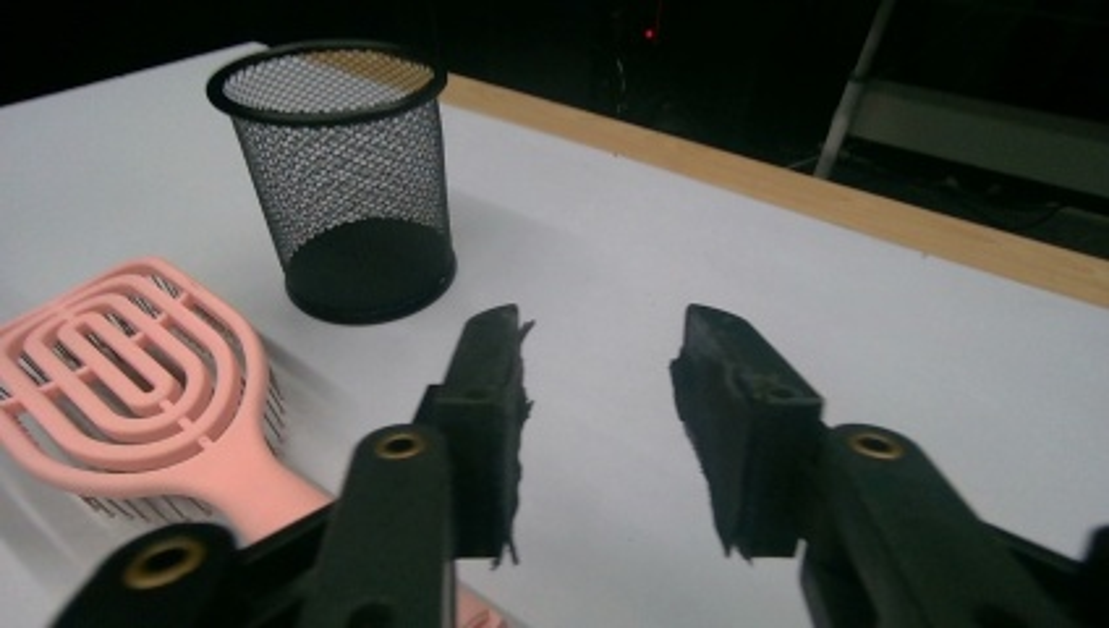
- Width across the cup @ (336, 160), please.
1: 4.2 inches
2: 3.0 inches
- 2
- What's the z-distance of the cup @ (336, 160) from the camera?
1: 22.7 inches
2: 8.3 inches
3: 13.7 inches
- 2
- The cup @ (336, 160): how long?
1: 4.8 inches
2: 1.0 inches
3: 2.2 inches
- 1
